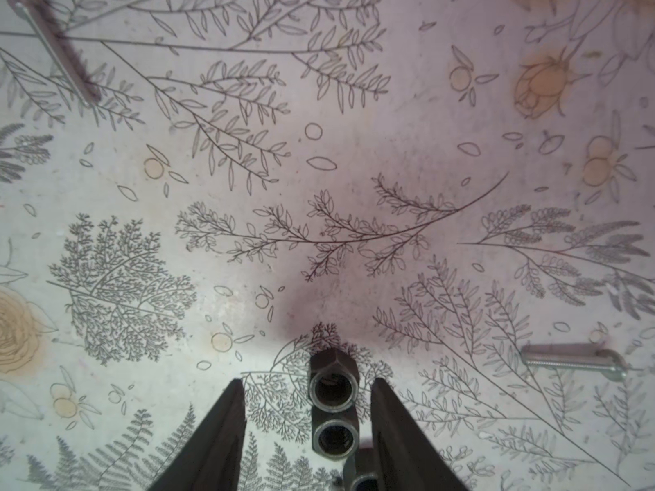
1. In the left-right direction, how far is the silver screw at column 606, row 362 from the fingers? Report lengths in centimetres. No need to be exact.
Right 13cm
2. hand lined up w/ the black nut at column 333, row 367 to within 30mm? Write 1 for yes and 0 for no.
1
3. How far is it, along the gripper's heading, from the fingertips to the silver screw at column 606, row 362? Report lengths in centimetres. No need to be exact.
2cm
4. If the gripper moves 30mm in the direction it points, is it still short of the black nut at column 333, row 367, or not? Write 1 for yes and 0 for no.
0
